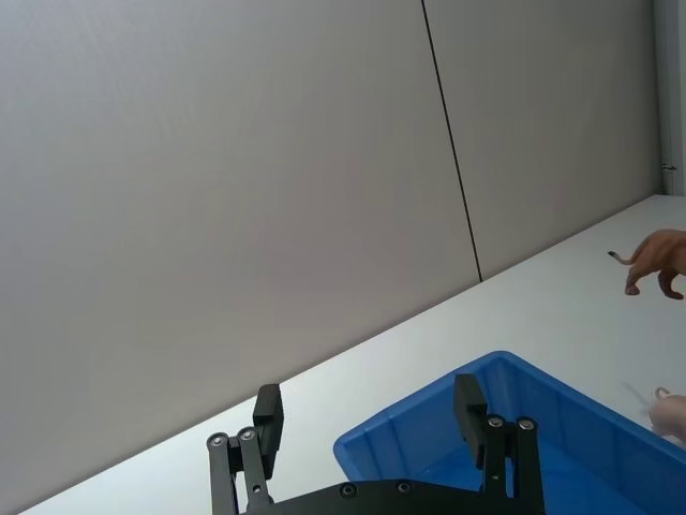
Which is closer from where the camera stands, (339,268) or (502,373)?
(502,373)

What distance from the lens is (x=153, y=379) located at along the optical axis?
50.5 cm

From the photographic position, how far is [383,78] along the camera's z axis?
1.804 ft

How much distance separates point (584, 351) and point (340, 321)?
0.983 ft

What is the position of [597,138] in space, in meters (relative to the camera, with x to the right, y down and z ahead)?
(0.427, -0.189, 0.708)

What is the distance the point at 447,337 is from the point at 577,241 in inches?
12.46

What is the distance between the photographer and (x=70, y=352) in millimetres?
464

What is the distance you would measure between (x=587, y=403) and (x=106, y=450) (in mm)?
516

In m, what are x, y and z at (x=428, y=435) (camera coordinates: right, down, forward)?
(0.071, 0.157, 0.360)

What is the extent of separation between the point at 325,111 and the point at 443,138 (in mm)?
181

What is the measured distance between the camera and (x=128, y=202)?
46.0 cm

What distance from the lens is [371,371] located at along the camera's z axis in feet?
1.728

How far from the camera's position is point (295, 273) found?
552 mm

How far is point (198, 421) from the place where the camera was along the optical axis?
536 mm

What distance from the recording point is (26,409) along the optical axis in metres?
0.457

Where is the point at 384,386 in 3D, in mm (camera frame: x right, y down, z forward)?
(46, 158, 493)

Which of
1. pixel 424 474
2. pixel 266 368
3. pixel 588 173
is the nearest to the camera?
pixel 424 474

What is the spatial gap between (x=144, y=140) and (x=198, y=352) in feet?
0.843

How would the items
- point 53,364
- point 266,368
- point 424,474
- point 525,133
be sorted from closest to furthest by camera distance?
1. point 424,474
2. point 53,364
3. point 266,368
4. point 525,133

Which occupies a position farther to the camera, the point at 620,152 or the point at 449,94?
the point at 620,152

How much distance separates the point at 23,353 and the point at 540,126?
0.750 meters

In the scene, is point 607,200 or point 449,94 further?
point 607,200

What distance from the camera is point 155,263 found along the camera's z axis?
482mm
